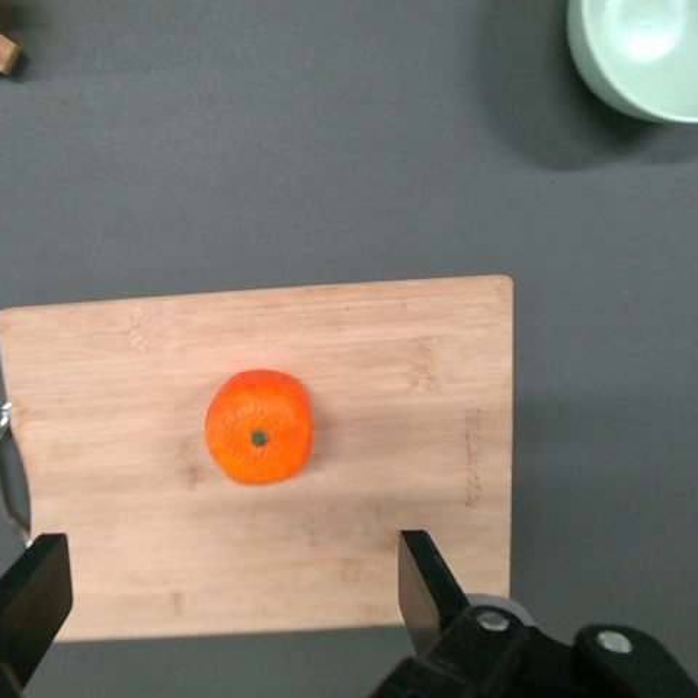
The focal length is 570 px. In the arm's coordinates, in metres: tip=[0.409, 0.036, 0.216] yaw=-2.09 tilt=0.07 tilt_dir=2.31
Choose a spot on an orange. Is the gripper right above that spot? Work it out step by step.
Orange: at (259, 415)
Spot straight below the gripper: (259, 426)
Error right in the picture ≈ 0.001 m
Error up in the picture ≈ 0.006 m
Picture right, in the arm's axes = (cos(yaw), sin(yaw)) = (cos(-2.09), sin(-2.09)) = (-0.496, -0.868)
Picture up, in the arm's axes = (-sin(yaw), cos(yaw)) = (0.868, -0.496)
Move = error right * picture right + error up * picture up = 0.001 * (-0.496, -0.868) + 0.006 * (0.868, -0.496) = (0.005, -0.004) m
New position = tip + move = (0.409, 0.036) + (0.005, -0.004) = (0.414, 0.032) m
Length of the move = sqrt(0.005^2 + (-0.004)^2) = 0.006 m
Lined up (within 0.02 m)? 0.006 < 0.02, so yes
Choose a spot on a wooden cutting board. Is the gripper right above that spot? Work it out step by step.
Wooden cutting board: at (182, 551)
Spot straight below the gripper: (259, 426)
Error right in the picture ≈ -0.058 m
Error up in the picture ≈ -0.106 m
Picture right, in the arm's axes = (cos(yaw), sin(yaw)) = (cos(-2.09), sin(-2.09)) = (-0.496, -0.868)
Picture up, in the arm's axes = (-sin(yaw), cos(yaw)) = (0.868, -0.496)
Move = error right * picture right + error up * picture up = -0.058 * (-0.496, -0.868) + (-0.106) * (0.868, -0.496) = (-0.063, 0.103) m
New position = tip + move = (0.409, 0.036) + (-0.063, 0.103) = (0.346, 0.139) m
Length of the move = sqrt((-0.063)^2 + 0.103^2) = 0.121 m
Lined up (within 0.02 m)? 0.121 >= 0.02, so no
